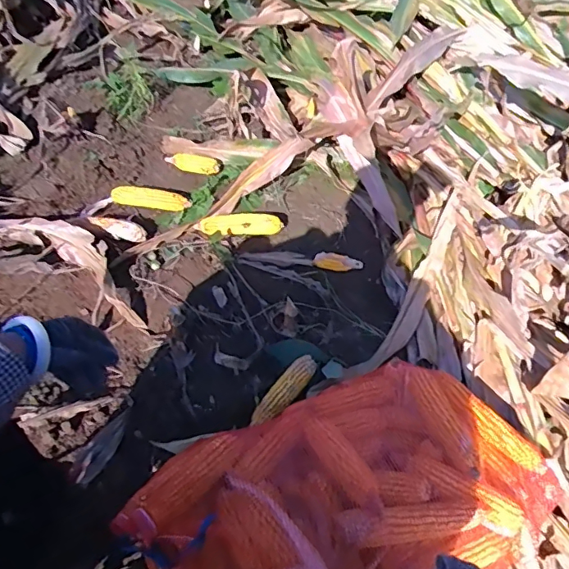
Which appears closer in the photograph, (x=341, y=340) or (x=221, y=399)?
(x=221, y=399)

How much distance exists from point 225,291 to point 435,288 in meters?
0.49

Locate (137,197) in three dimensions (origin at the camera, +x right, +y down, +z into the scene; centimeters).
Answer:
(-39.9, -23.7, 136.1)

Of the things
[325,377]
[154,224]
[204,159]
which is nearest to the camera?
[325,377]

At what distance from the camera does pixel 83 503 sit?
871mm

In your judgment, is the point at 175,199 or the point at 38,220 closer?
the point at 38,220

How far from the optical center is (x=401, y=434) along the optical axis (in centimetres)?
87.1

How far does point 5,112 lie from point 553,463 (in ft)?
5.58

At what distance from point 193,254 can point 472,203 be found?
0.69m

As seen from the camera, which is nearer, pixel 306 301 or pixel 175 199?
pixel 306 301

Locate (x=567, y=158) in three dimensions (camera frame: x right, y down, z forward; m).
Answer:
(0.869, -0.386, 1.540)

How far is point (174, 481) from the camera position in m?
0.79

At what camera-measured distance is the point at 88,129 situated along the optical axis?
1.55m

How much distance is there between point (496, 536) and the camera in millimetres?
779

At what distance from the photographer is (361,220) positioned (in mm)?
1356

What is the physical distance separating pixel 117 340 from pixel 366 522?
2.127 feet

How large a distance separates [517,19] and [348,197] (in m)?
1.11

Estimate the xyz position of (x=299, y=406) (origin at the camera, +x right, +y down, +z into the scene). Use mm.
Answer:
(28, 227, 936)

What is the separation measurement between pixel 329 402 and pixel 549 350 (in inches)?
19.02

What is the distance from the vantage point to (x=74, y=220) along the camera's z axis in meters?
1.23

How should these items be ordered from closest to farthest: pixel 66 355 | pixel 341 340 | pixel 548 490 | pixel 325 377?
1. pixel 66 355
2. pixel 548 490
3. pixel 325 377
4. pixel 341 340

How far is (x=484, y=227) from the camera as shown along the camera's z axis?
47.22 inches

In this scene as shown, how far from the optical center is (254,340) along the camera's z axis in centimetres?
111.8
